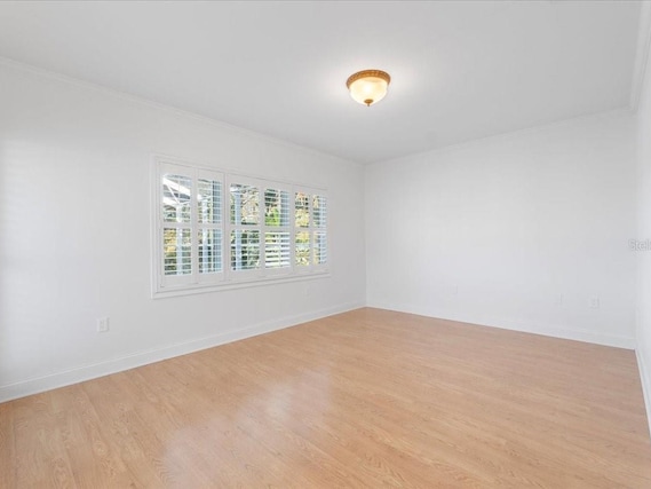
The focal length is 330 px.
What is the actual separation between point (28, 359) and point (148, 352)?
0.88m

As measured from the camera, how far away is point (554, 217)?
12.8 feet

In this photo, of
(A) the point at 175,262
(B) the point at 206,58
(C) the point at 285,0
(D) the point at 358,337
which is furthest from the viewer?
(D) the point at 358,337

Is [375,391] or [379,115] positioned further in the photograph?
[379,115]

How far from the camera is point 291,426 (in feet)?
6.69

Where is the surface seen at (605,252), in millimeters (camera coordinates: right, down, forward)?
(3027, 85, 3583)

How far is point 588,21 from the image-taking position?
2.08 meters

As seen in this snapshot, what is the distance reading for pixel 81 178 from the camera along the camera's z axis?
2741 mm

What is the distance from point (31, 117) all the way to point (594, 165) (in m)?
5.37

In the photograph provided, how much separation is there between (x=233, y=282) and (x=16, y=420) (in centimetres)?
208

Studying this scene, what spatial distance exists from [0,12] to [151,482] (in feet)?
9.20

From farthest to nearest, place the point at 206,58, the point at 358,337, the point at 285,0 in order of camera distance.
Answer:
the point at 358,337
the point at 206,58
the point at 285,0

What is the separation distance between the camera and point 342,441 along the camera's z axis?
1886 mm

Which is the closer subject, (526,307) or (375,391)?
(375,391)

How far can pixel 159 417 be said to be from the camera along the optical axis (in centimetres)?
215

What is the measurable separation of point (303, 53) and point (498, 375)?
9.92 feet

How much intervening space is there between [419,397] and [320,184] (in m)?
3.35

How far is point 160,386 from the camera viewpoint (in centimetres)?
261

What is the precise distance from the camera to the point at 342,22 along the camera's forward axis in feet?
6.82

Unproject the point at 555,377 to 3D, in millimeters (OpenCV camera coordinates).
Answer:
(1914, 1106, 2756)

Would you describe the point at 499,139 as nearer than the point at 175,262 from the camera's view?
No

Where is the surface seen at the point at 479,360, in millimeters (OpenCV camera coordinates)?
(1474, 1104, 3149)

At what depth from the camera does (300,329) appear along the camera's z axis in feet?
14.1
